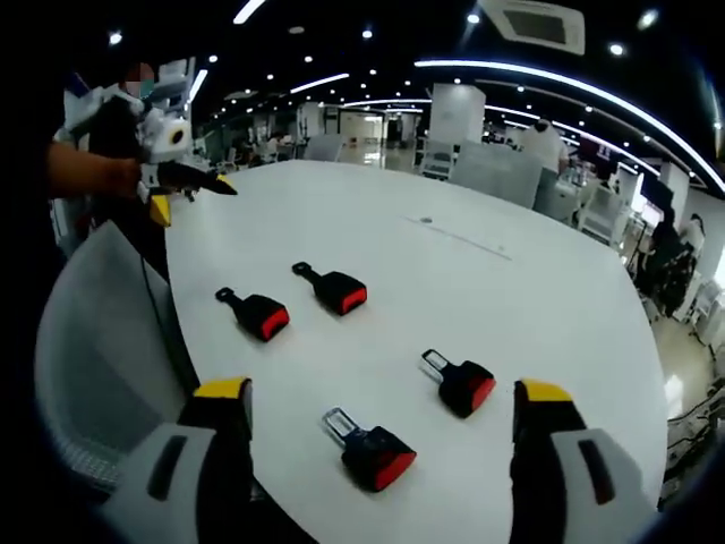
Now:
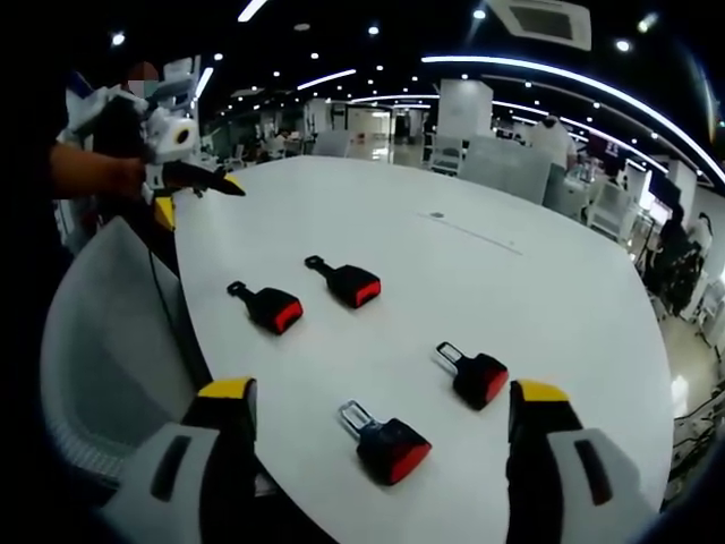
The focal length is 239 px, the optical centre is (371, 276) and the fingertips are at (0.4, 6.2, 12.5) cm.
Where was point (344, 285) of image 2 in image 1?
[331, 291]
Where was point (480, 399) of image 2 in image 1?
[466, 407]
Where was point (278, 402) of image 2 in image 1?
[265, 409]
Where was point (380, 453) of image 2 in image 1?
[365, 460]
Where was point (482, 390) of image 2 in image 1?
[467, 398]
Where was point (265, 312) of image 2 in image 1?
[252, 318]
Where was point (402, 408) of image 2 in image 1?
[387, 415]
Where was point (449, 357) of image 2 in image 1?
[434, 364]
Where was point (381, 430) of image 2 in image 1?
[365, 437]
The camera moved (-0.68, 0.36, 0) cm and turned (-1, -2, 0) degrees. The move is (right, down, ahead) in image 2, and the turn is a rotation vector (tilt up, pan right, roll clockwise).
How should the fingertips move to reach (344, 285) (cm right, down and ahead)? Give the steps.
In image 1: (331, 291)
Lens distortion: small
Corrected for the turn = (331, 291) rotated by (1, 2, 0) degrees = (340, 287)
Disparity in x = 340 - 344 = -4 px, too small to triangulate
Estimated depth ≈ 32.0 cm
Right of the camera ≈ -3.5 cm
Down from the camera ≈ 1.1 cm
Offset = (right, down, depth) - fingertips = (-3.5, 1.1, 32.0) - (0.4, 6.2, 12.5) = (-3.9, -5.1, 19.5) cm
Between the fingers? no
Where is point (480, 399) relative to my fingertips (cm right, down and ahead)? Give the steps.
In image 1: (466, 407)
Lens distortion: too large to triangulate
Estimated depth ≈ 19.0 cm
Right of the camera ≈ 10.5 cm
Down from the camera ≈ 11.8 cm
Offset = (right, down, depth) - fingertips = (10.5, 11.8, 19.0) - (0.4, 6.2, 12.5) = (10.1, 5.6, 6.5) cm
Between the fingers? no
